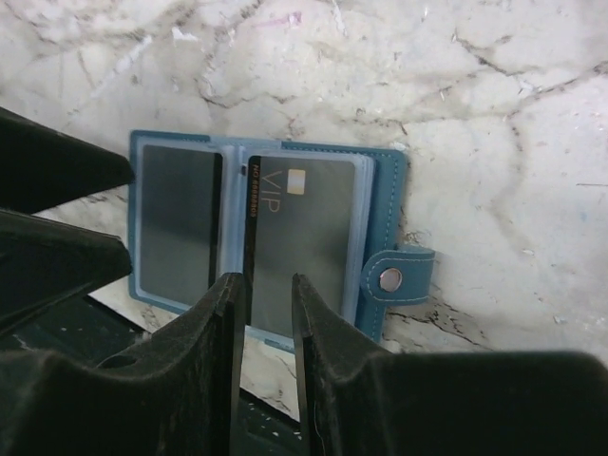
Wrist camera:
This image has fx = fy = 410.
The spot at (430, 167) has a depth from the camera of 0.18 m.
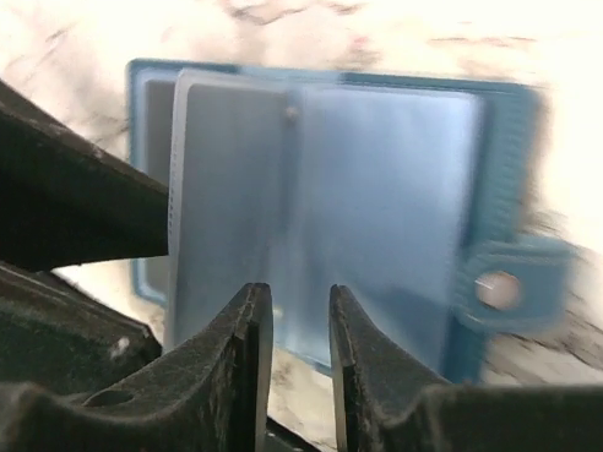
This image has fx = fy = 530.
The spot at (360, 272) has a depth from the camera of 0.17 m.
